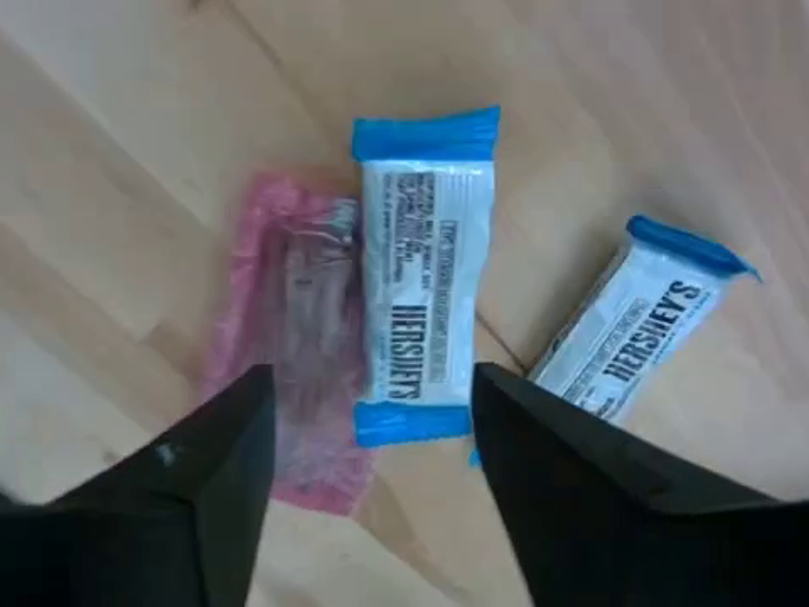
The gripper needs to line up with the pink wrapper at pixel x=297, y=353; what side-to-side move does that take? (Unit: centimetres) left by 2.2
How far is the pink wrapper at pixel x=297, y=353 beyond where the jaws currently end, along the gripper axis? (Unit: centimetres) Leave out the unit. 4.4
